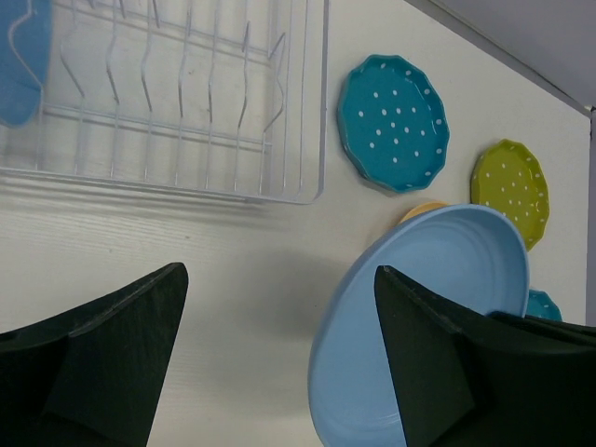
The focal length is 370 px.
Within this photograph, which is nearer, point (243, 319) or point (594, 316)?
point (243, 319)

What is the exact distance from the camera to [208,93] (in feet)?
1.329

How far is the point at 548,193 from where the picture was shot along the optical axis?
0.652 m

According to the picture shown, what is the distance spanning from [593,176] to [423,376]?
0.955 metres

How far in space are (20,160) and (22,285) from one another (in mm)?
112

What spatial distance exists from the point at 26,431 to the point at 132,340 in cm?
3.6

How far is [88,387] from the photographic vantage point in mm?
79

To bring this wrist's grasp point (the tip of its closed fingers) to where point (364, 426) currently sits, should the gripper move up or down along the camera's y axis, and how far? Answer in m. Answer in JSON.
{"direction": "down", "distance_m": 0.124}

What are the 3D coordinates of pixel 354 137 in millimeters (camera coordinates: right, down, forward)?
(80, -122, 483)

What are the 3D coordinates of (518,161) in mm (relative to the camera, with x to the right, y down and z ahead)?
(400, -121, 644)

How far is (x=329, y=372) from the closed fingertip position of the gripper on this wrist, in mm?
109

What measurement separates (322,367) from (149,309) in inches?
5.36

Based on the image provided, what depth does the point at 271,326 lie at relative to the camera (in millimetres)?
423

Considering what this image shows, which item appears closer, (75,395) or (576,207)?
(75,395)

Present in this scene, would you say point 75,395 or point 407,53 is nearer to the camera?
point 75,395

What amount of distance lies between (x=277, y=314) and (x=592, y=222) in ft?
2.523

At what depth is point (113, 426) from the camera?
90 millimetres

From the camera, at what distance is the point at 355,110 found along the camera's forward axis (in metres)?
0.486

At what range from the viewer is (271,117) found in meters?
0.441

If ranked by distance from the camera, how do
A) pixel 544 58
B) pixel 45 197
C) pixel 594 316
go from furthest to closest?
pixel 594 316
pixel 544 58
pixel 45 197

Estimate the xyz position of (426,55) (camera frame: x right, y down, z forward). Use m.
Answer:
(0.210, -0.274, 0.569)

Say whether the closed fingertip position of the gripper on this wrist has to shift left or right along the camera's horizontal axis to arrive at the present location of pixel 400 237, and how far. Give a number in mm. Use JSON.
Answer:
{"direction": "right", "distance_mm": 71}

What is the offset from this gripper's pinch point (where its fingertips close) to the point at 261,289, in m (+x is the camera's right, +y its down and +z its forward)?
(-0.032, 0.052, 0.270)

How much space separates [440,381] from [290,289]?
13.98 inches

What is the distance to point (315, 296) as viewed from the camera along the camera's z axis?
0.451 meters

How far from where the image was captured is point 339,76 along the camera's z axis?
490mm

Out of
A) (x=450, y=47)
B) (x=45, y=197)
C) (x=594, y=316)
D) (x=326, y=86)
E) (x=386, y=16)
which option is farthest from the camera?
(x=594, y=316)
